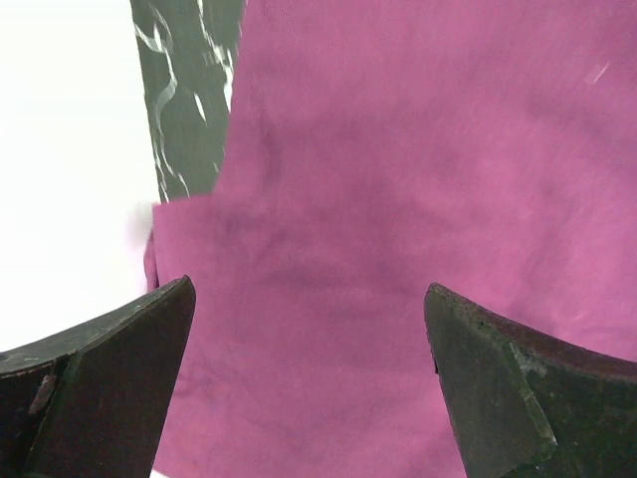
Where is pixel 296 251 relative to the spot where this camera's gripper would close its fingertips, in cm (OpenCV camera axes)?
(-0.6, -1.4, 6.5)

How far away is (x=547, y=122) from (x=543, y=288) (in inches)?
2.88

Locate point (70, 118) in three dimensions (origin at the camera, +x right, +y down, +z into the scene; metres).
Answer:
(-0.146, -0.075, 0.234)

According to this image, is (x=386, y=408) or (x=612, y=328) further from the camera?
(x=386, y=408)

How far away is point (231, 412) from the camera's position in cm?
26.3

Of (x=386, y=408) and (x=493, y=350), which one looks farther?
(x=386, y=408)

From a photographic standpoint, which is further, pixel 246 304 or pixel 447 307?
pixel 246 304

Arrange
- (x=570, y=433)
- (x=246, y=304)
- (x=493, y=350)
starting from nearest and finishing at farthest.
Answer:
1. (x=570, y=433)
2. (x=493, y=350)
3. (x=246, y=304)

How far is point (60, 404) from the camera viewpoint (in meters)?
0.072

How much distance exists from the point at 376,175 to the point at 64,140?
0.194 meters

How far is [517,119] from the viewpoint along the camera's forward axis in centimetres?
16.3

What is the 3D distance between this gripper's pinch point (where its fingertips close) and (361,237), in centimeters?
6.2

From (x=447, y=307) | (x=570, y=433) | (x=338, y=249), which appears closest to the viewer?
(x=570, y=433)

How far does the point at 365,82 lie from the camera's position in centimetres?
18.0

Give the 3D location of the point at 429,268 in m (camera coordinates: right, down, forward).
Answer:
(0.058, 0.013, 0.192)

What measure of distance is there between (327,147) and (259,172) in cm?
4.1

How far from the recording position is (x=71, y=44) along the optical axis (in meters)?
0.220

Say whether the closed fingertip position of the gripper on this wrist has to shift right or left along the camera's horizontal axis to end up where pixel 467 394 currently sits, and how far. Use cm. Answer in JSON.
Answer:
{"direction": "right", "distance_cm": 4.5}

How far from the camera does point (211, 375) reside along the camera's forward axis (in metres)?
0.261

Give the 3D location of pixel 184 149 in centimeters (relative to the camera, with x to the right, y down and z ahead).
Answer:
(-7.2, -5.2, 22.1)

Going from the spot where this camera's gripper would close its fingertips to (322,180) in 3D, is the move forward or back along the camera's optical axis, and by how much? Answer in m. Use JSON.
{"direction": "forward", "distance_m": 0.050}

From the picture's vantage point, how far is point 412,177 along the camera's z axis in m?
0.184

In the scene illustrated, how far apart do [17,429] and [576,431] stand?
91 mm

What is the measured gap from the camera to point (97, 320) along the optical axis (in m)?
0.102

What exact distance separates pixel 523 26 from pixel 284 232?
0.142 meters

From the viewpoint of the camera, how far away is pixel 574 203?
165 millimetres

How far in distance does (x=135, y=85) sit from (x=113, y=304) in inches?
5.66
